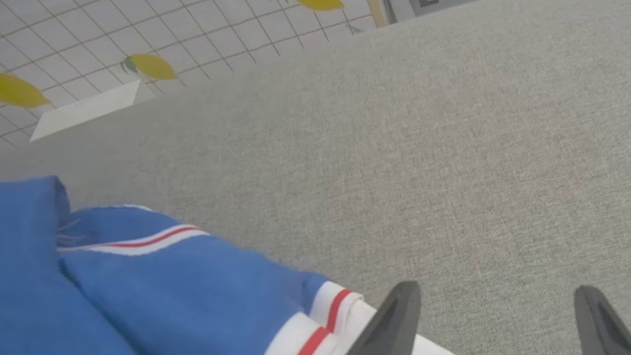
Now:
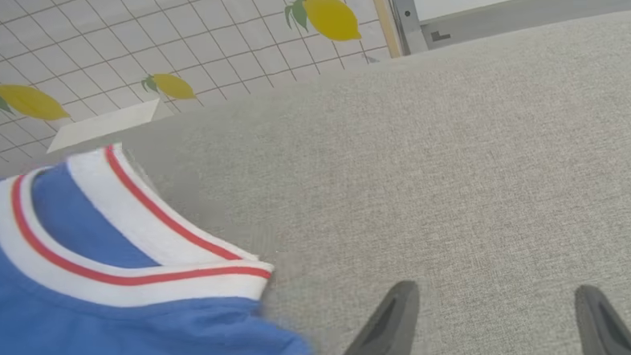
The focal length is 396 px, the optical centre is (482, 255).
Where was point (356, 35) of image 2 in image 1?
[339, 4]
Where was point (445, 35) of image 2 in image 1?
[433, 0]
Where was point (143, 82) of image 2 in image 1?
[122, 63]
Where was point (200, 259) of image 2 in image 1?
moved
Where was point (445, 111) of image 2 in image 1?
[425, 86]
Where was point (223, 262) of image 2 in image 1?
moved
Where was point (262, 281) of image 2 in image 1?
moved
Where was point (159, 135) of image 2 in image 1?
[131, 122]
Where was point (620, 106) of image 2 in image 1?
[610, 75]
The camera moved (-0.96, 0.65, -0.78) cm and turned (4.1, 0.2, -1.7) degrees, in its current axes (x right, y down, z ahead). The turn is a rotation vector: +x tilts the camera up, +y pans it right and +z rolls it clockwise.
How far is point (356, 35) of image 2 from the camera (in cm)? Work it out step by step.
Match in image 1: (339, 4)
Lens distortion: small
Without the rotation = (339, 4) rotated by (-4.1, -0.2, 1.7) degrees = (350, 38)
Disparity in x = 350 - 356 = -6 px, too small to triangulate
Estimated depth ≈ 74.9 cm
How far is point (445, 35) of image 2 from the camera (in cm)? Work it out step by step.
Match in image 1: (433, 0)
Lens distortion: small
Without the rotation = (433, 0) rotated by (-4.1, -0.2, 1.7) degrees = (441, 37)
Disparity in x = 441 - 445 = -4 px, too small to triangulate
Estimated depth ≈ 95.8 cm
